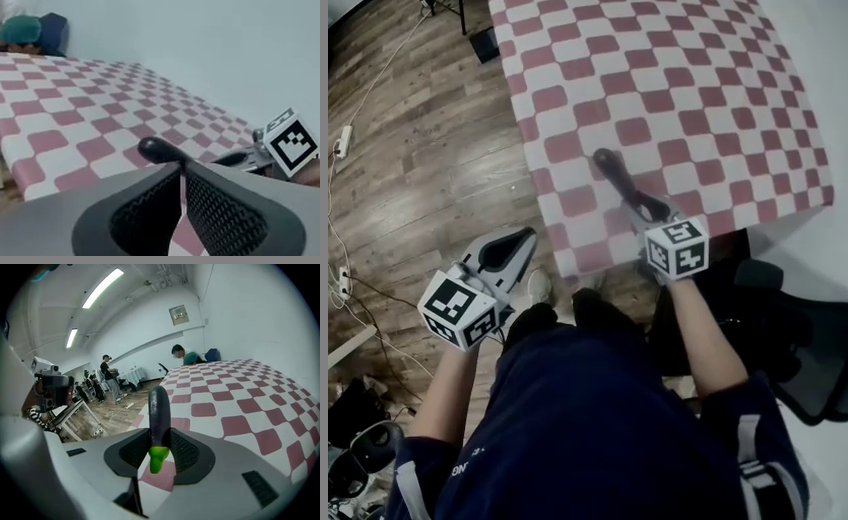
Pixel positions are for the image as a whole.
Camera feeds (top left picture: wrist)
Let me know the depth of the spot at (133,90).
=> 0.856 meters
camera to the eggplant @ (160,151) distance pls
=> 0.312 meters
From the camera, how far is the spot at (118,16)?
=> 1.347 meters
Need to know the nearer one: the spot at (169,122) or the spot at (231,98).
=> the spot at (169,122)
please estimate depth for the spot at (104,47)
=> 1.509 meters
